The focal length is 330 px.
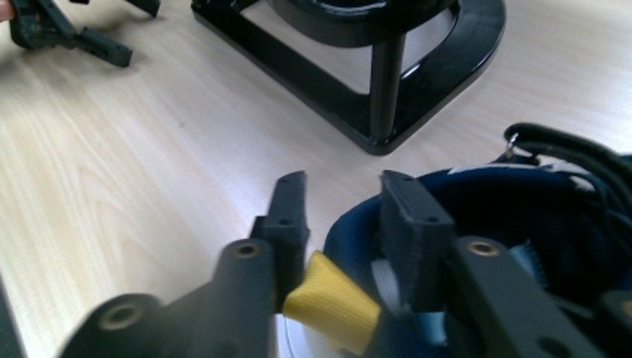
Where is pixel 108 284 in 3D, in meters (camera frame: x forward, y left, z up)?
(0.196, 0.127, -0.065)

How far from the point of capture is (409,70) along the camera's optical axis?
0.246 m

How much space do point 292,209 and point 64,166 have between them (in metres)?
0.254

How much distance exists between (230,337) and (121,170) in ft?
0.778

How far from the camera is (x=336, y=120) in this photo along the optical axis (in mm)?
230

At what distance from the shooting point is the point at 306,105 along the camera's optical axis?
252mm

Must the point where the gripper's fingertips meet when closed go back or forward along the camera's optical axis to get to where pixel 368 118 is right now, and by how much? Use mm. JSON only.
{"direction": "forward", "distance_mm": 94}

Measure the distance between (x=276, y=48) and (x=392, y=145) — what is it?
13.8 centimetres

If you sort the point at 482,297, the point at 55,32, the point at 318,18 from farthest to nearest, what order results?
1. the point at 55,32
2. the point at 318,18
3. the point at 482,297

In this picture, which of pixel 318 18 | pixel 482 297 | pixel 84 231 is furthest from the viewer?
pixel 84 231

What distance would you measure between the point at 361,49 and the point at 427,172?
129 mm

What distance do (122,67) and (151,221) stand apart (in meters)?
0.176

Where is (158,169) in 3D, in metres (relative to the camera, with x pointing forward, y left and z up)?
(0.238, 0.116, 0.007)

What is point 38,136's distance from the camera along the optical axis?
27.1 cm

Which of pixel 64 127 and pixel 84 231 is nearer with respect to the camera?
pixel 84 231

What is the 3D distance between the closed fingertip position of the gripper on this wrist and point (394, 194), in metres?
0.027

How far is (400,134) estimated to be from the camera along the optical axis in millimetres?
215

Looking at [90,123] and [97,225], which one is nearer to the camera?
[97,225]

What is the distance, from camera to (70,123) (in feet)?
0.902

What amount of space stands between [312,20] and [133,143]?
0.595ft

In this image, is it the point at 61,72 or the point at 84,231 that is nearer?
the point at 84,231

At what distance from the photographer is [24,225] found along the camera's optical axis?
0.739ft

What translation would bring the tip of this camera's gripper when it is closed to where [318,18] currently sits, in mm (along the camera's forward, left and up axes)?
(36, 8, 80)

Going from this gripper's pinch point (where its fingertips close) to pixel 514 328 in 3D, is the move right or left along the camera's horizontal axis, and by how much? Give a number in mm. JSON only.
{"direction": "right", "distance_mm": 21}

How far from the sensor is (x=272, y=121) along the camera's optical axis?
0.816 ft

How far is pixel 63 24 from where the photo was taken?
0.273m

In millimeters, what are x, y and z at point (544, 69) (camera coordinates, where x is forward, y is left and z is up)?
(247, -177, 84)
